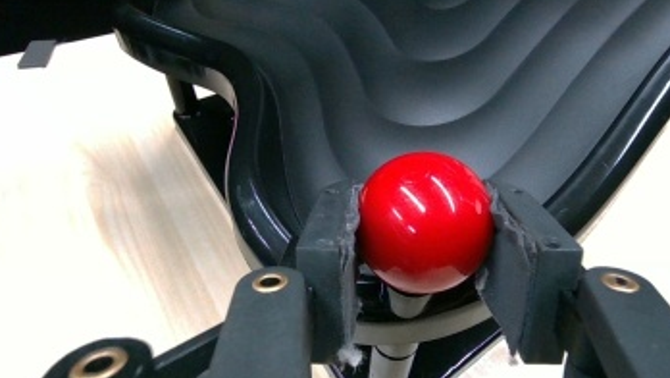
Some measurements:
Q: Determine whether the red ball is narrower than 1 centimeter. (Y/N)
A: N
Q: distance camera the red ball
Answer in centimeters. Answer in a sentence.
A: The range from the camera to the red ball is 8.4 centimeters.
